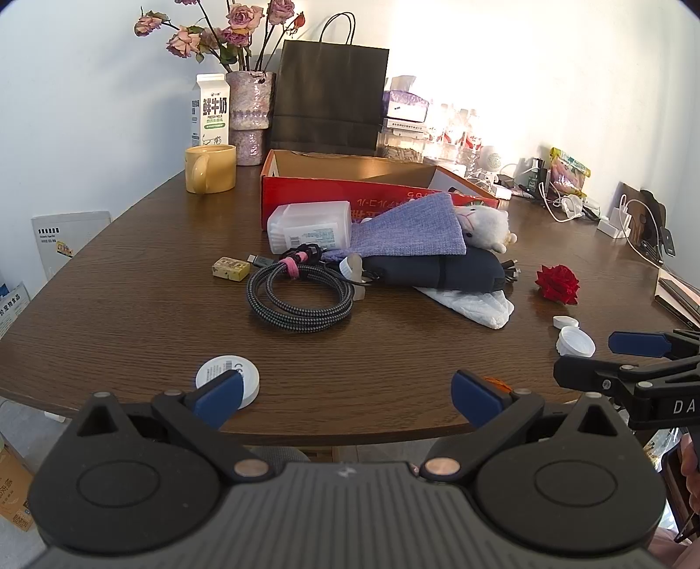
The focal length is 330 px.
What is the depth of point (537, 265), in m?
0.427
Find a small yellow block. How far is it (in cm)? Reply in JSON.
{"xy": [232, 269], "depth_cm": 28.8}
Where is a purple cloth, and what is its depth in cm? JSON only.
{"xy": [424, 226], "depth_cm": 33.5}
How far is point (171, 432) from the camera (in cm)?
7.2
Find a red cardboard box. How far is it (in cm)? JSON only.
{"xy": [375, 184], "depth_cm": 38.7}
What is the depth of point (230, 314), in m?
0.255
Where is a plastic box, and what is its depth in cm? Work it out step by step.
Pixel: (322, 224)
Endpoints: (267, 230), (351, 223)
Span in the image = sqrt((351 - 267)^2 + (230 - 223)^2) = 84 px
True span ≈ 8.6 cm
Depth = focal length * true span / span in the image = 330 * 8.6 / 84 = 33.8 cm
